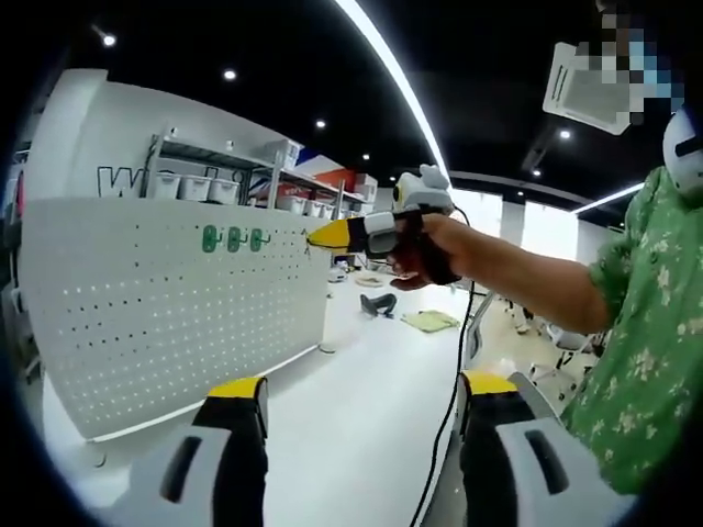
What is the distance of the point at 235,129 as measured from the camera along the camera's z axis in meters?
2.38

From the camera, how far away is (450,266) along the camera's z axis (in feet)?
0.88

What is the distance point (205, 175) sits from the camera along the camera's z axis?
2210 mm

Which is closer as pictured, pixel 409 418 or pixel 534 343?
pixel 409 418

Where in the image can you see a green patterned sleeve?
[617,275]

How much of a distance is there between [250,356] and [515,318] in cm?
431.8

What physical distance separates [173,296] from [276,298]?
0.24 meters

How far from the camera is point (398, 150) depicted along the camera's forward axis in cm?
430.7

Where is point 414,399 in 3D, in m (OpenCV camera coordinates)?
(0.128, 0.301, 0.468)

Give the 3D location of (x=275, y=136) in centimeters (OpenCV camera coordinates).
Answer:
(-132.2, -208.5, 304.8)

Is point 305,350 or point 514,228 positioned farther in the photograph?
point 514,228

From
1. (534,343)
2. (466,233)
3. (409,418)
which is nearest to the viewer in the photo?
(466,233)

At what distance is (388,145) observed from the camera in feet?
13.44

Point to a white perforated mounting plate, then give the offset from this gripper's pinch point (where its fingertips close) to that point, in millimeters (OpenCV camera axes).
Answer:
[164,307], offset (-295, 8, 133)

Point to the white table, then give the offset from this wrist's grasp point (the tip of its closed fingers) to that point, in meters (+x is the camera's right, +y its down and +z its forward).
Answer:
[363,373], offset (0.012, 0.221, 0.438)

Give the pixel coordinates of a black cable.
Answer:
[446, 416]

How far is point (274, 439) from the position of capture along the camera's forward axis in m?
0.30

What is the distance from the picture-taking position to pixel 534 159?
115.66 inches

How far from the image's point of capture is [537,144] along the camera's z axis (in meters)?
2.41

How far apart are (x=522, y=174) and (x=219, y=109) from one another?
219.65 inches

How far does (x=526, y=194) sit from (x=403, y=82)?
191.88 inches
